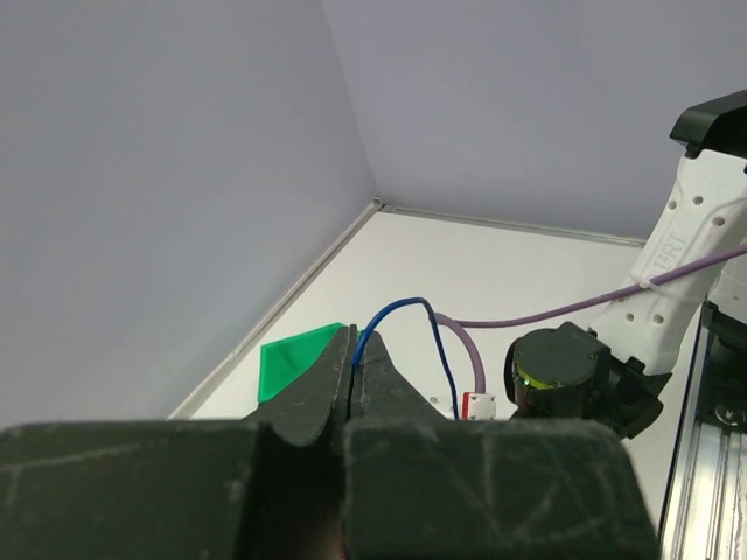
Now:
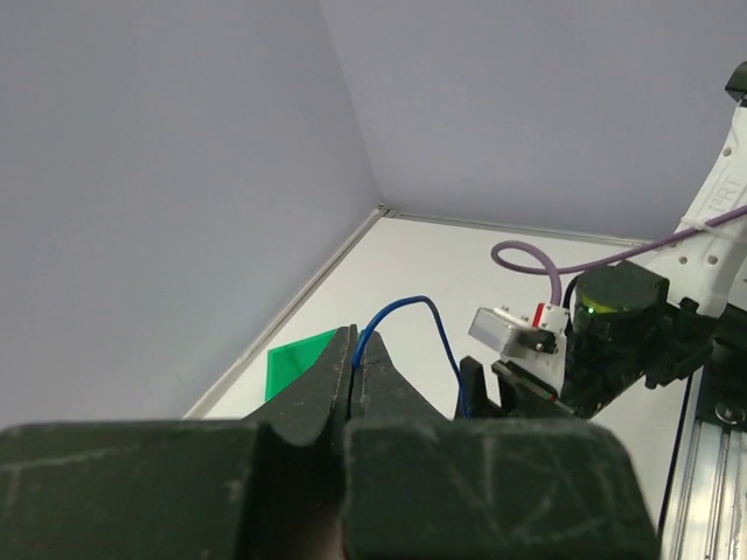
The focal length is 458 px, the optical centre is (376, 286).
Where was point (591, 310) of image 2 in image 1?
moved
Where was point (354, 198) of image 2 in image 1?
[350, 192]
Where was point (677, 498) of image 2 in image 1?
[678, 499]
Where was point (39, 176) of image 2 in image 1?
[25, 161]
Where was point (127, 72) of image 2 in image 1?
[120, 55]
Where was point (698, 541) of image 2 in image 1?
[699, 543]
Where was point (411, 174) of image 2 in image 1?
[408, 168]
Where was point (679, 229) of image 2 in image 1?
moved
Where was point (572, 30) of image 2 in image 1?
[577, 25]
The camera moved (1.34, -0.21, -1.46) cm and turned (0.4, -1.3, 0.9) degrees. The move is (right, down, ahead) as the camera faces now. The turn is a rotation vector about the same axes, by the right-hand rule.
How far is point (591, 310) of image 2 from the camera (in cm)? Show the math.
Same point in image 1: it moved, so can't triangulate
Depth ≈ 35.2 cm
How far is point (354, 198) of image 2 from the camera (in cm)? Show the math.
Same point in image 1: (350, 192)
Lens distortion: small
Corrected for the turn = (350, 192) rotated by (-0.4, 1.3, -0.9) degrees = (359, 196)
Disparity in x = 359 − 354 = 5 px, too small to triangulate
Depth ≈ 113.0 cm
